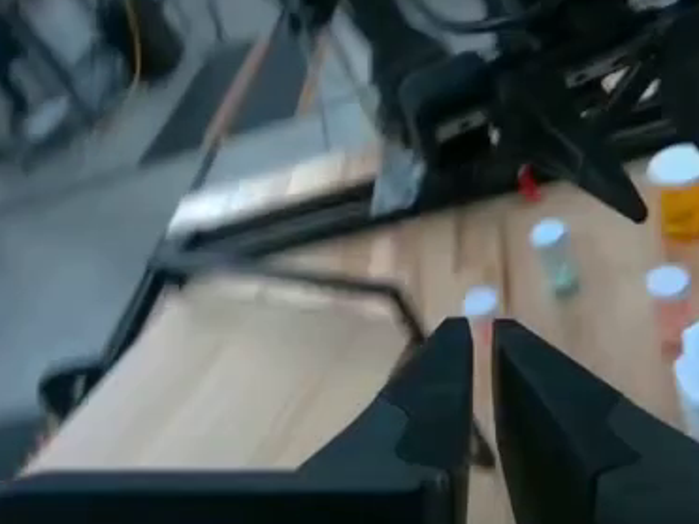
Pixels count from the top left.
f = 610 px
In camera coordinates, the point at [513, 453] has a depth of 8.4 cm.
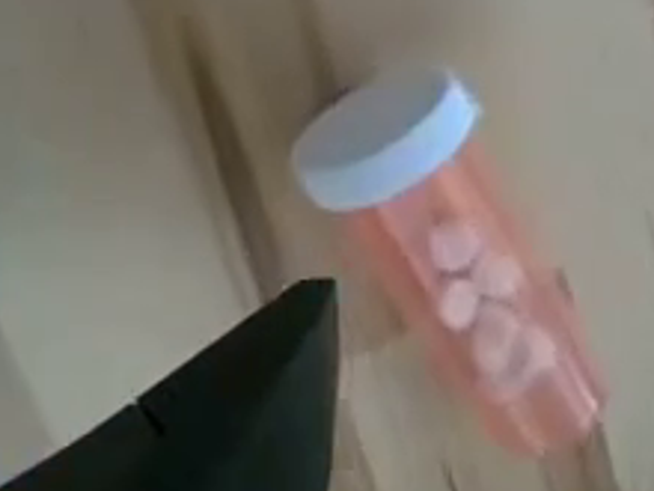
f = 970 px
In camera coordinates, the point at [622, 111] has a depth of 17.6 cm.
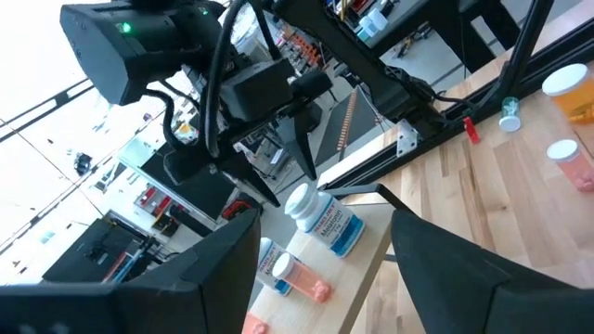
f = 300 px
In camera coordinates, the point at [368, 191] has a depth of 32.3 cm.
